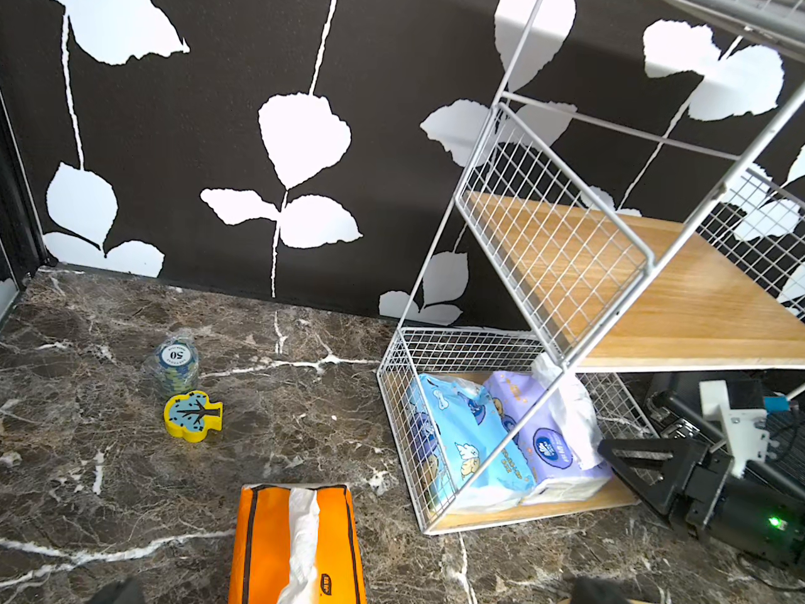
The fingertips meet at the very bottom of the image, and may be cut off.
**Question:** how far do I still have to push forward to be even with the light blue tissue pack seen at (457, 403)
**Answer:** Looks like 32.2 cm.

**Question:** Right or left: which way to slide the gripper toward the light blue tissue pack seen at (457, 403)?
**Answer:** It's right for the light blue tissue pack seen at (457, 403).

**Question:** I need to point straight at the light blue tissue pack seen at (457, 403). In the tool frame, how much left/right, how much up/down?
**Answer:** To line the gripper up with the light blue tissue pack seen at (457, 403) in its own frame, it should move 9.9 cm right and 15.2 cm down.

